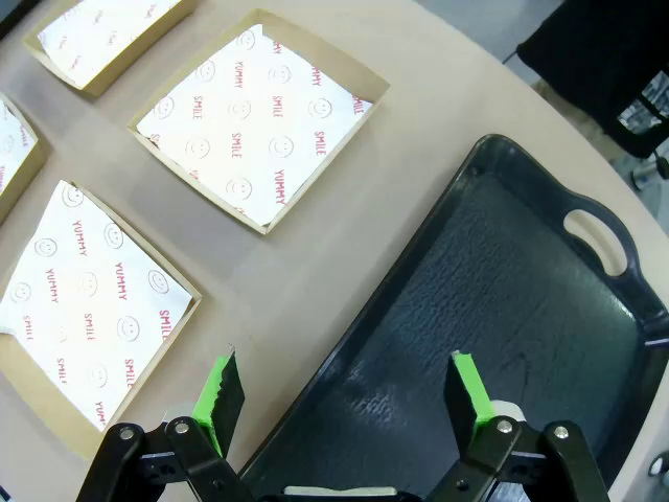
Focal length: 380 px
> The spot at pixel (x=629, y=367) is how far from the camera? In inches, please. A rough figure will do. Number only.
11
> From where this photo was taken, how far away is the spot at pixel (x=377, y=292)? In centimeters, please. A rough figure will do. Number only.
23
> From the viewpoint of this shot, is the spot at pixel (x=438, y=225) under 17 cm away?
No.
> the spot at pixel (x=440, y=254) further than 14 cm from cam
Yes.
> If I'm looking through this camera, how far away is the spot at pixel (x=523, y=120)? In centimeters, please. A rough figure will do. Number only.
30
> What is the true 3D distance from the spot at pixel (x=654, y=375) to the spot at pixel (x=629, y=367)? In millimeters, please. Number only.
31
